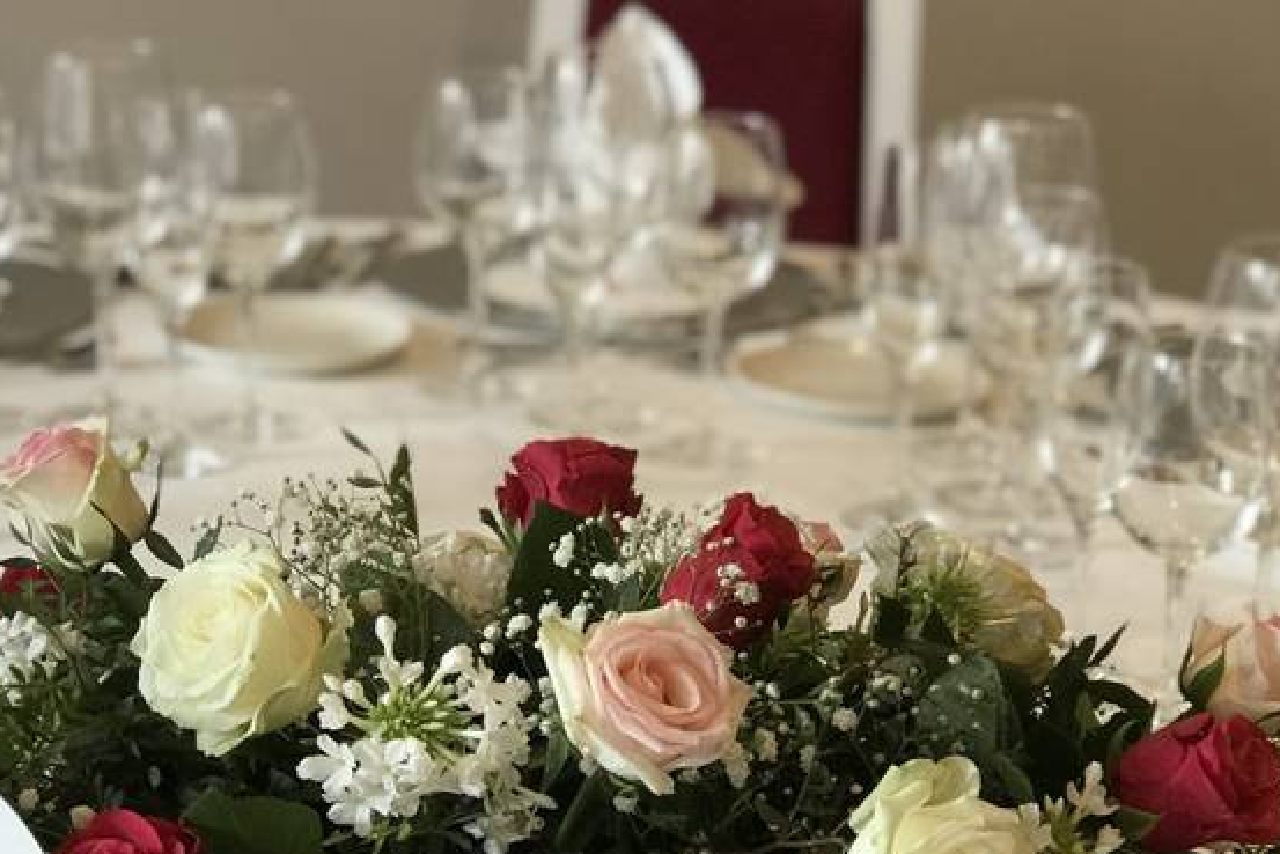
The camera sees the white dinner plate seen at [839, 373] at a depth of 6 feet.
